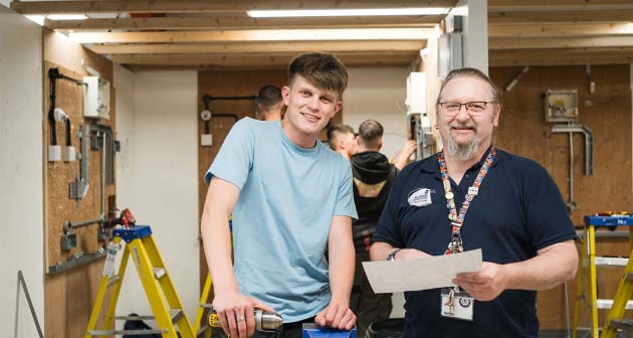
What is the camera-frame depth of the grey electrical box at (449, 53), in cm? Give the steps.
Edge pixels: (443, 33), (443, 79)
True size across the view ≈ 23.7 cm
Size in pixels = 79 - 33 = 46 px
Focal length ≈ 650 px
Depth = focal length * true size / size in pixels = 650 * 23.7 / 46 = 334.9 cm
